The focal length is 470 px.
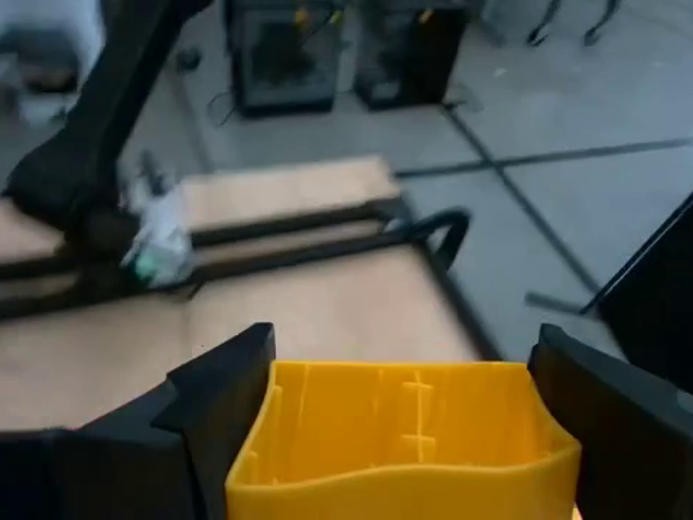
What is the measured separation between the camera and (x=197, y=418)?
6.8 cm

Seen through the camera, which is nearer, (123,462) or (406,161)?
(123,462)

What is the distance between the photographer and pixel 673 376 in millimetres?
1407

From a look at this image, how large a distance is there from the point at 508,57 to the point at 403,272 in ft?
10.206

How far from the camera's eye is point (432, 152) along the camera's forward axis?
7.596ft

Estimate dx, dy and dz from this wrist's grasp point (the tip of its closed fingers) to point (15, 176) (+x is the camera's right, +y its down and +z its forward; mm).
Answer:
(-296, -89, 298)

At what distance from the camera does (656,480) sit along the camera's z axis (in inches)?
2.67

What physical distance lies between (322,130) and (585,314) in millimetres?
1453

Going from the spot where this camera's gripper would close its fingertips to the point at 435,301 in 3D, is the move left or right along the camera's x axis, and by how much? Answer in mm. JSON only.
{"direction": "right", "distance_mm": 95}

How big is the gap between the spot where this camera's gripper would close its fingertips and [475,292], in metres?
1.699

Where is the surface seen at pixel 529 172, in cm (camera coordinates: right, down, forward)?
(91.8, -43.8, 230.3)

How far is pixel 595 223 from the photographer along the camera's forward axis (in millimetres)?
2081

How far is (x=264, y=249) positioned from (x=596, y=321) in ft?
5.010

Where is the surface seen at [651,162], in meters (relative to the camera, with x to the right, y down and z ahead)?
(1.687, -0.538, 2.488)

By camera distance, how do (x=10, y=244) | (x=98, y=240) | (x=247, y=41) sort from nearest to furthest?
(x=98, y=240) → (x=10, y=244) → (x=247, y=41)

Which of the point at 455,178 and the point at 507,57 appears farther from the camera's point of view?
the point at 507,57

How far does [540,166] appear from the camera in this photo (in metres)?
2.343

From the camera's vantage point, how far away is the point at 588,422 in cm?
8.5

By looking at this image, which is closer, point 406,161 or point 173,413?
point 173,413

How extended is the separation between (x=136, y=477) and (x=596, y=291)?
2015mm

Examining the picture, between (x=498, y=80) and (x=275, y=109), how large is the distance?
1487 mm

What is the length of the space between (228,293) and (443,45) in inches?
91.52

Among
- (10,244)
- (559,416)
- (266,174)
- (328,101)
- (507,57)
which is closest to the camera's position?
(559,416)

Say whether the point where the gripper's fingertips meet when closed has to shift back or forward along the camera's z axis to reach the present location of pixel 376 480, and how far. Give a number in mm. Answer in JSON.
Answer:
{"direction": "back", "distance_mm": 38}

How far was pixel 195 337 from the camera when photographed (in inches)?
19.95

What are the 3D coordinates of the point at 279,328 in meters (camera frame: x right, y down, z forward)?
(-0.074, 0.076, 0.525)

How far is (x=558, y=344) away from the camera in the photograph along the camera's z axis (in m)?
0.095
